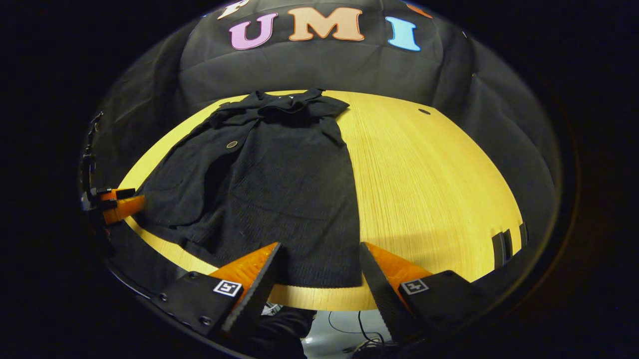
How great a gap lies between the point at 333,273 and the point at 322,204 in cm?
8.4

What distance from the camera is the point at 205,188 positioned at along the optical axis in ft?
0.549

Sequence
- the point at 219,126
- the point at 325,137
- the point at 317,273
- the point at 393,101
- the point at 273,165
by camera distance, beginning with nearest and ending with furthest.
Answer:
the point at 317,273 < the point at 273,165 < the point at 325,137 < the point at 219,126 < the point at 393,101

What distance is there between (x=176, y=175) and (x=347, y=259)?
297 millimetres

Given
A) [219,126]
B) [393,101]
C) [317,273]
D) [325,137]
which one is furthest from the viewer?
[393,101]

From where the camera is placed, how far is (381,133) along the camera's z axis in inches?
11.47

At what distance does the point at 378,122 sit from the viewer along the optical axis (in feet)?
1.075

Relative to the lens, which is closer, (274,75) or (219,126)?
(219,126)

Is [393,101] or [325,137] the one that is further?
[393,101]

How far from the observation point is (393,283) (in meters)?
0.076

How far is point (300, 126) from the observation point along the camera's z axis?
294mm

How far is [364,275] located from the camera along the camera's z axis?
0.405 feet

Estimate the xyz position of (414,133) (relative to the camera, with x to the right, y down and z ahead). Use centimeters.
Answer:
(22.5, -16.0, 30.5)

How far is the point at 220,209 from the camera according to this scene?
6.50 inches

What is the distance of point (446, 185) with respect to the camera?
19.5 cm

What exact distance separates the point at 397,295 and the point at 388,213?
0.117 metres

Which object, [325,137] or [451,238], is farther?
[325,137]

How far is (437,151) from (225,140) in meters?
0.418

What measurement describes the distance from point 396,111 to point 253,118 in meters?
0.411

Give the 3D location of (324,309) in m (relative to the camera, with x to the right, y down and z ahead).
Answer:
(0.007, 0.110, 0.107)

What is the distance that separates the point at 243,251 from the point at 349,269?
101 millimetres

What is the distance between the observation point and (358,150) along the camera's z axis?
0.811ft

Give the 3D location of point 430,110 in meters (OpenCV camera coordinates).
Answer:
(0.491, -0.413, 0.488)
